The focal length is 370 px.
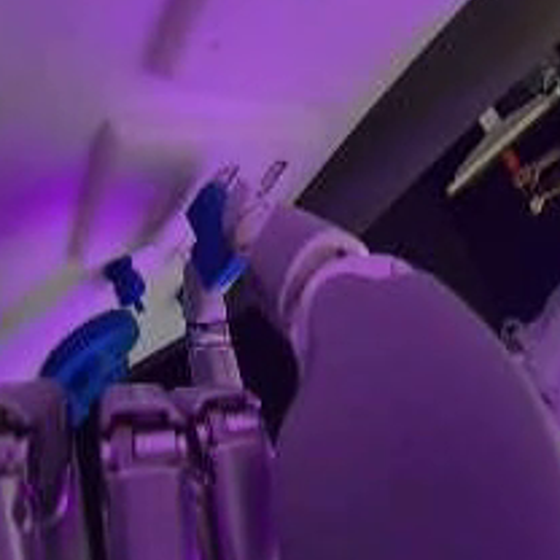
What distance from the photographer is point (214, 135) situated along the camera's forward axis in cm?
12.2

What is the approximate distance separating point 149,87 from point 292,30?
1.80 inches

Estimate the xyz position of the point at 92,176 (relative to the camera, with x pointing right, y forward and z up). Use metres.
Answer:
(-0.055, 0.098, 0.026)

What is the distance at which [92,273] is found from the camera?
0.465 feet

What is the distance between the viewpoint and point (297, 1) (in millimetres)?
95

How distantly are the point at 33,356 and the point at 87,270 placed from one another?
2.02 inches

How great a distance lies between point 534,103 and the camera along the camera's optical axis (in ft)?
3.688

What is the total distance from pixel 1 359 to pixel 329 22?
16.5cm

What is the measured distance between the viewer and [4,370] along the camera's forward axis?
135 mm

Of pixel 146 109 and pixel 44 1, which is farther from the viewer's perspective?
pixel 146 109

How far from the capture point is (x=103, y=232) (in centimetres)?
11.5

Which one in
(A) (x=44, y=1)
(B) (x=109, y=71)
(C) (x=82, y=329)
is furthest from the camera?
(C) (x=82, y=329)

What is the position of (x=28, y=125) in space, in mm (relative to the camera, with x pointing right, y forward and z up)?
(-57, 71, 30)

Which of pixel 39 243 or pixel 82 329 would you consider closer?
pixel 39 243

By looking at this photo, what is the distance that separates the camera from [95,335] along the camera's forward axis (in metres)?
0.166

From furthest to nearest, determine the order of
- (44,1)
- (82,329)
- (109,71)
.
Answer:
1. (82,329)
2. (109,71)
3. (44,1)

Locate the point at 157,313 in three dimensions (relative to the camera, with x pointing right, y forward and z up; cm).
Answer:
(-8.3, 23.8, -1.7)

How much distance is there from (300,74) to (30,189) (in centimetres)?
9.5

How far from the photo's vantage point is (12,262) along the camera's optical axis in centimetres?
9.7

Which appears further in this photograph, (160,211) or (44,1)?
(160,211)

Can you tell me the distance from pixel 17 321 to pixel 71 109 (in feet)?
0.267

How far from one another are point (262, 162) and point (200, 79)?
6.5 centimetres

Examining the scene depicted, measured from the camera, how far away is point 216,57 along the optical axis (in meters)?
0.095
